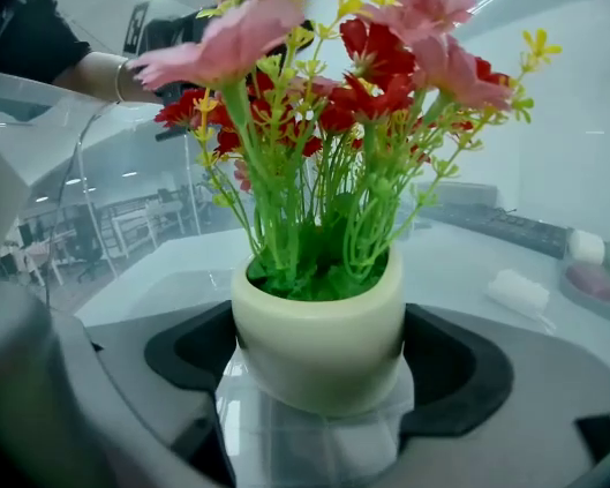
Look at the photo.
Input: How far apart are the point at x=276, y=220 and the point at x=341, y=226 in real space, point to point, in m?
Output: 0.033 m.
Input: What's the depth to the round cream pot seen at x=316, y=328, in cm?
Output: 5.9 cm.
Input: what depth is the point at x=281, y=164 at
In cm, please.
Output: 7.0 cm.
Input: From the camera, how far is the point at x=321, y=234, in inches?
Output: 3.6 in.
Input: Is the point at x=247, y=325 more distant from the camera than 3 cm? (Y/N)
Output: Y.
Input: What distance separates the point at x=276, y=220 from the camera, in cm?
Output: 8.2 cm.
